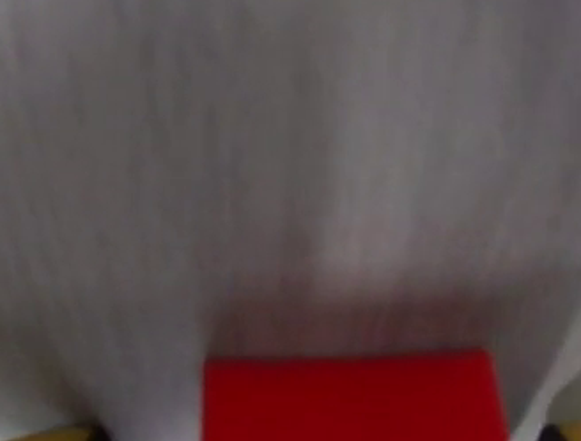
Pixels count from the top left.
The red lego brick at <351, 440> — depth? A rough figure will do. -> approximately 7 cm
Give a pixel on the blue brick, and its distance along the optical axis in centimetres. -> can't see any blue brick
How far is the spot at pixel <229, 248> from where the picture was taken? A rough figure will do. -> approximately 7 cm
